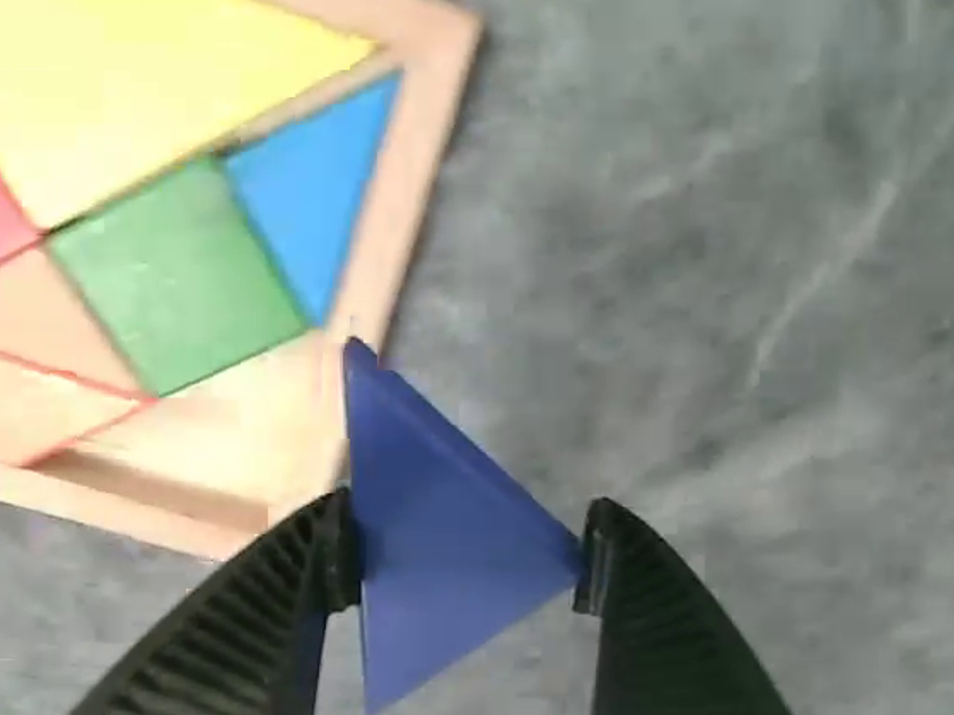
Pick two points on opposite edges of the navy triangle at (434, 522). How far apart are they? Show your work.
True size ≈ 3.1 cm
Opposite edges: (357, 527), (548, 515)
Apparent size = √((548 − 357)² + (527 − 515)²) = 191 px
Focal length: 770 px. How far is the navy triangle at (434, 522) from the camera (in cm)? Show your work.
Distance = focal length × true size / apparent size = 770 × 3.1 / 191 = 12.5 cm
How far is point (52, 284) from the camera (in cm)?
15.4
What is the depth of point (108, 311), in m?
0.155
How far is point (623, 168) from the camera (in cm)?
14.6
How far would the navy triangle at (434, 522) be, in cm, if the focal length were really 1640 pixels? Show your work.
Distance = focal length × true size / apparent size = 1640 × 3.1 / 191 = 26.6 cm
